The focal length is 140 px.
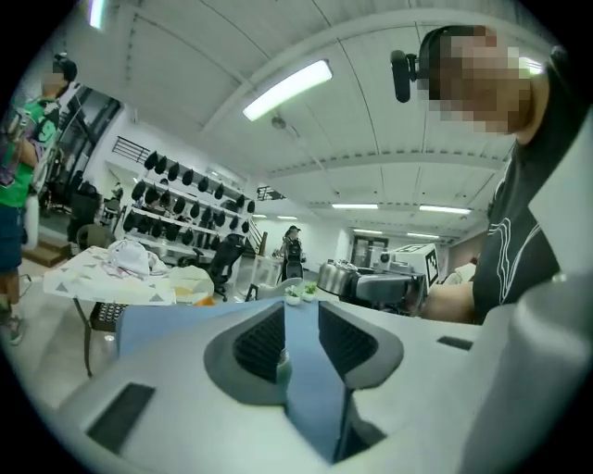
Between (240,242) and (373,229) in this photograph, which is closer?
(240,242)

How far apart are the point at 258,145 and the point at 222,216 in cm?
158.1

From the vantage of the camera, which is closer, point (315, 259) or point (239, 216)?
point (239, 216)

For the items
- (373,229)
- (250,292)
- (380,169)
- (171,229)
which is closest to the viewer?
(250,292)

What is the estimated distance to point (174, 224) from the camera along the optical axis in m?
1.575

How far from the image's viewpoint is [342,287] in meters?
0.147

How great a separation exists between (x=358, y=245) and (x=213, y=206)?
4757mm

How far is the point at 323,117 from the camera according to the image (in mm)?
1583

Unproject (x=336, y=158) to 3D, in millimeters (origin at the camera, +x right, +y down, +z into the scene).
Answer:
(726, -1458, 2418)

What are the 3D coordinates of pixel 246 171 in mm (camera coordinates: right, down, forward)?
(-1217, -1497, 3014)

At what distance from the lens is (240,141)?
2379 mm

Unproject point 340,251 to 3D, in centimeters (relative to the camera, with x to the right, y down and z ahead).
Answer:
(150.1, 58.5, 487.2)

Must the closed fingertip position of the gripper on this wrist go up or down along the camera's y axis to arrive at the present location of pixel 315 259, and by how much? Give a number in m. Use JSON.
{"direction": "down", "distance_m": 0.877}

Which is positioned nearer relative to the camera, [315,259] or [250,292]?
[250,292]

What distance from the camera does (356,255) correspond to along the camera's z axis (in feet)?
16.372

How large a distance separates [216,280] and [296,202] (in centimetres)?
347.8

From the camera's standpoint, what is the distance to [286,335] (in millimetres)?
352

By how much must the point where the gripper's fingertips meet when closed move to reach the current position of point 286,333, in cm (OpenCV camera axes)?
(-4.3, 23.9, 25.2)

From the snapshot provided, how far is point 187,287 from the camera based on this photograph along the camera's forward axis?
4.690 ft

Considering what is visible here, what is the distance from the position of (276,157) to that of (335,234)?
324.3 centimetres

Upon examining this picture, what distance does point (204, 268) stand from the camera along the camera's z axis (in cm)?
188.3

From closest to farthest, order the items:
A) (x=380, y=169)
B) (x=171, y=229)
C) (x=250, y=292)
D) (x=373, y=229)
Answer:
(x=250, y=292) < (x=171, y=229) < (x=380, y=169) < (x=373, y=229)

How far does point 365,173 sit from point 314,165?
1081 millimetres

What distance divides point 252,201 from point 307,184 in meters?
1.741

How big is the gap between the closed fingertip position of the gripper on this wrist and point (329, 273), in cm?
5.7

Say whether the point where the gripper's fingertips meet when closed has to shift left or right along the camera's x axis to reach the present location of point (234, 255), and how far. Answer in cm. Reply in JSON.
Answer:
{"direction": "left", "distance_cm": 93.6}

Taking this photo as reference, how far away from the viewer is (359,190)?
3323mm
